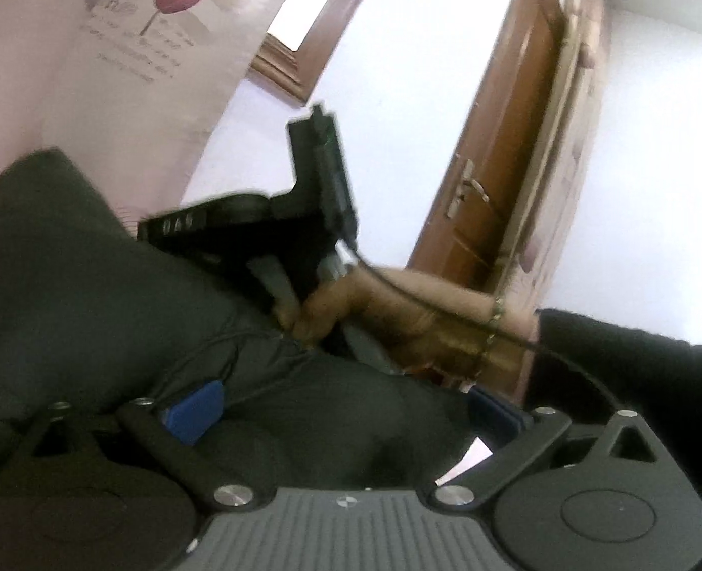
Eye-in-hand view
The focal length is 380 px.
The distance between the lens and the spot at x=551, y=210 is 103.1 cm.
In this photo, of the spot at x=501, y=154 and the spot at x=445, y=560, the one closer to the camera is the spot at x=445, y=560.
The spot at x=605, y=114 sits 110.8 cm from the camera.
